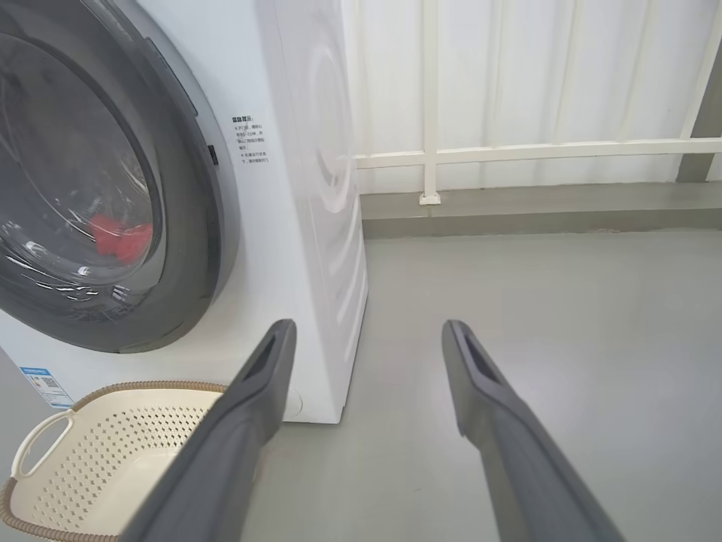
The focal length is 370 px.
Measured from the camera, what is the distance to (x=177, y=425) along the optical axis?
1.884 feet

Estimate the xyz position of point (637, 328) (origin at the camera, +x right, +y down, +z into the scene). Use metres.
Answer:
(0.562, 0.117, 0.736)

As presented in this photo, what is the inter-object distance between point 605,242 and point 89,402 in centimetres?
126.2

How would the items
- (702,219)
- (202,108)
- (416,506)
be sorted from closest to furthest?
(202,108) < (416,506) < (702,219)

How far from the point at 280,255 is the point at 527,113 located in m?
1.12

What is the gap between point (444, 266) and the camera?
1.06m

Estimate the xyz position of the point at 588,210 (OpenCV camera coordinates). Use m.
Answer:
(0.668, -0.177, 1.097)

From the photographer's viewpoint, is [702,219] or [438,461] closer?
[438,461]

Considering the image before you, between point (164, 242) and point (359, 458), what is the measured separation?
16.35 inches

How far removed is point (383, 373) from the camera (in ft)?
2.34

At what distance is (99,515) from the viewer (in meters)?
0.50

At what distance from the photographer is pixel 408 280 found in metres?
1.01

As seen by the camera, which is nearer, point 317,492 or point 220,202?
point 220,202

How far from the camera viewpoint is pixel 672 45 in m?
1.10

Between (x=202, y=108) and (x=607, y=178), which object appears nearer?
(x=202, y=108)

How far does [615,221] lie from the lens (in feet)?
3.58

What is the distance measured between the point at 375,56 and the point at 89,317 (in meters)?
1.09

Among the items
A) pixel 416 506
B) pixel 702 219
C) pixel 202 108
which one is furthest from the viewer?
pixel 702 219

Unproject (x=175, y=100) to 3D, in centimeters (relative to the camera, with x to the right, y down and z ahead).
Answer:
(-16.3, -14.9, 33.1)

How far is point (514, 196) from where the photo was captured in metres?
1.27

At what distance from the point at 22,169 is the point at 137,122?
10.86 inches

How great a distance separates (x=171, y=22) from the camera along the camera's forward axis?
332mm

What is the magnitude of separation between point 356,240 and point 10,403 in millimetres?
809
